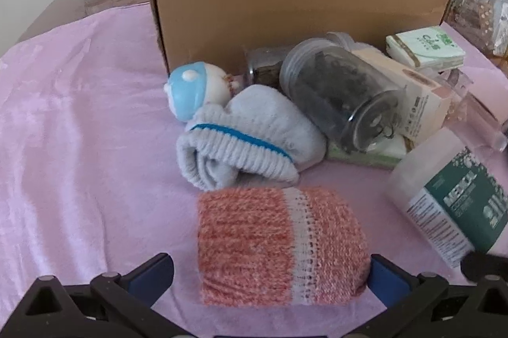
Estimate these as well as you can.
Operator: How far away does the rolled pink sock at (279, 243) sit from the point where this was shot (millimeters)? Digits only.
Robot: 130
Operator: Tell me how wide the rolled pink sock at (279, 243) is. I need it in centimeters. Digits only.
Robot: 8.0
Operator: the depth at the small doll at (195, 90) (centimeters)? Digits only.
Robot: 18.7
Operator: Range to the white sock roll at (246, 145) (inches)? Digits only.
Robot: 6.2
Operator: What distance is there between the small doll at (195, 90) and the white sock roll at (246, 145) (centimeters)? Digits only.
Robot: 6.4
